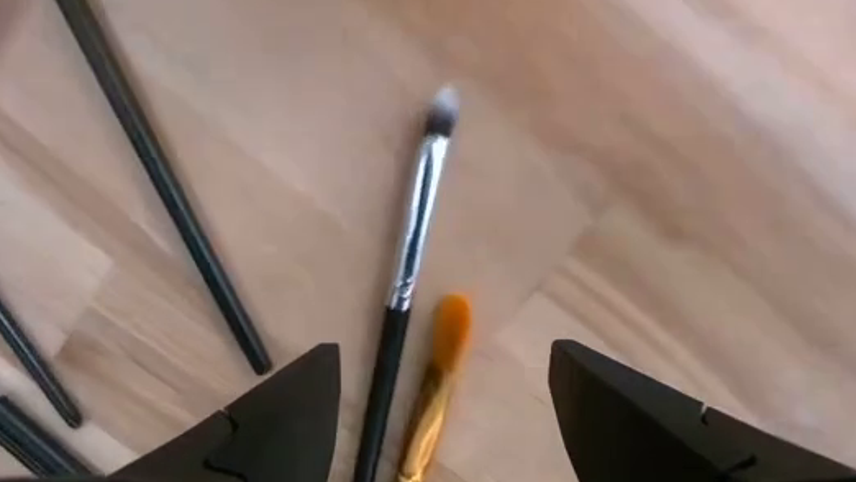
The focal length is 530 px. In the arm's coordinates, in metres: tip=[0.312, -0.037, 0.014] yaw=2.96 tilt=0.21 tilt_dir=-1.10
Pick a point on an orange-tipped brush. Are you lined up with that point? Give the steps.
Orange-tipped brush: pixel (440, 376)
Going straight down, the gripper lands at: (459, 324)
Offset right in the picture ~ -0.005 m
Offset up in the picture ~ -0.014 m
Picture right, in the arm's axes = (cos(yaw), sin(yaw)) = (cos(2.96), sin(2.96)) = (-0.984, 0.181)
Picture up, in the arm's axes = (-sin(yaw), cos(yaw)) = (-0.181, -0.984)
Move = offset right * picture right + offset up * picture up = -0.005 * (-0.984, 0.181) + (-0.014) * (-0.181, -0.984) = (0.007, 0.013) m
Target = tip + move = (0.312, -0.037) + (0.007, 0.013) = (0.319, -0.024) m
Distance to move = sqrt(0.007**2 + 0.013**2) = 0.015 m
Lined up (within 0.02 m)? 0.015 < 0.02, so yes
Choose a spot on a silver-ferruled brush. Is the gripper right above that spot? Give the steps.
Silver-ferruled brush: pixel (415, 243)
Going straight down, the gripper lands at: (459, 324)
Offset right in the picture ~ -0.012 m
Offset up in the picture ~ 0.020 m
Picture right, in the arm's axes = (cos(yaw), sin(yaw)) = (cos(2.96), sin(2.96)) = (-0.984, 0.181)
Picture up, in the arm's axes = (-sin(yaw), cos(yaw)) = (-0.181, -0.984)
Move = offset right * picture right + offset up * picture up = -0.012 * (-0.984, 0.181) + 0.020 * (-0.181, -0.984) = (0.008, -0.022) m
Target = tip + move = (0.312, -0.037) + (0.008, -0.022) = (0.320, -0.059) m
Distance to move = sqrt(0.008**2 + (-0.022)**2) = 0.023 m
Lined up (within 0.02 m)? 0.023 >= 0.02, so no
